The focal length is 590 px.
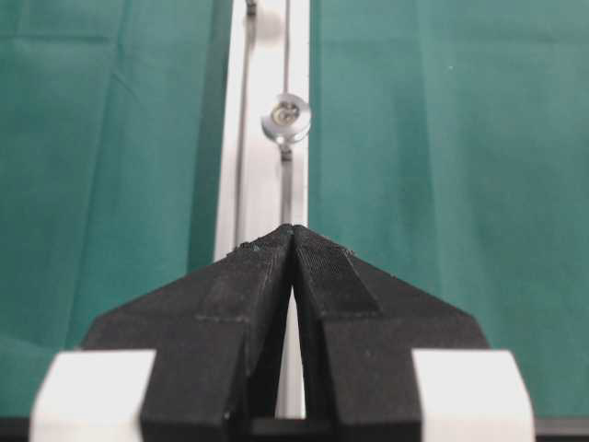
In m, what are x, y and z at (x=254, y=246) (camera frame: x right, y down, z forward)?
(-0.005, 0.005, 0.103)

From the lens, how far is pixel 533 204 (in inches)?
16.23

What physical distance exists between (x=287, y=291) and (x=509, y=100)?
0.395 meters

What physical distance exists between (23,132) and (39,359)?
0.573ft

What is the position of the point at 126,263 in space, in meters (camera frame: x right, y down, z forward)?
(-0.106, 0.031, 0.392)

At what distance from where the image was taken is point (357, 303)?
71mm

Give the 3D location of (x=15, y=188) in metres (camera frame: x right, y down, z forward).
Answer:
(-0.192, -0.021, 0.417)

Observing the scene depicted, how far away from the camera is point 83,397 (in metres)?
0.053

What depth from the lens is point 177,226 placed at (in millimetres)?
404

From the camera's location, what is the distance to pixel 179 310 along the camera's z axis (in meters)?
0.068

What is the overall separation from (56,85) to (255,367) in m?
0.438

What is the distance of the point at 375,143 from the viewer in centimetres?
43.1

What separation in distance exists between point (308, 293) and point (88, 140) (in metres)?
0.392

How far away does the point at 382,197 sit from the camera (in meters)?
0.412

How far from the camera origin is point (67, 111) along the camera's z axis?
1.464ft

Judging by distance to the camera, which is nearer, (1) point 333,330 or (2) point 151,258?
(1) point 333,330

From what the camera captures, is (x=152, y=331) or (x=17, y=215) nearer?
(x=152, y=331)

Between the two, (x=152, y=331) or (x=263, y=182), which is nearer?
(x=152, y=331)

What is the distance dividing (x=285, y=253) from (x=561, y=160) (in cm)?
38.4

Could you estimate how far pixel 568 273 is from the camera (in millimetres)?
389

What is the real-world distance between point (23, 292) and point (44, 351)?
4.4 centimetres
